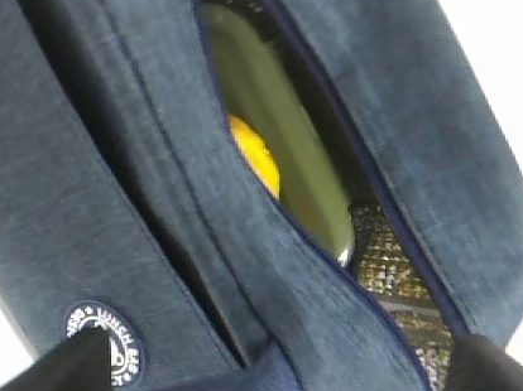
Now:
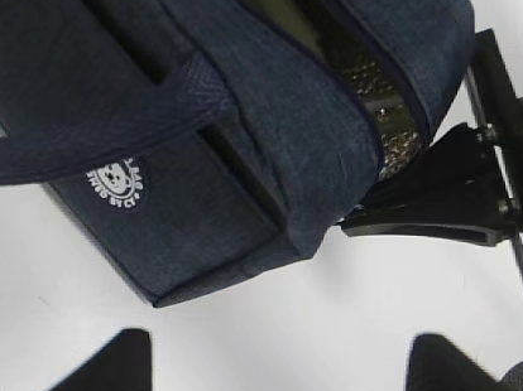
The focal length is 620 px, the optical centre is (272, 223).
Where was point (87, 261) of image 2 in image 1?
out of view
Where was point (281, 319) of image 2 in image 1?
out of view
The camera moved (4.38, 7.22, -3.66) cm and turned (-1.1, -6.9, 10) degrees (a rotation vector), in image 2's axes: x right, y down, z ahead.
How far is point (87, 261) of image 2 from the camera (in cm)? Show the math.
Match in image 1: out of view, so can't triangulate
Estimated depth ≈ 35.8 cm
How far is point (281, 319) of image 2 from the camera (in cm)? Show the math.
Match in image 1: out of view, so can't triangulate
Estimated depth ≈ 39.7 cm
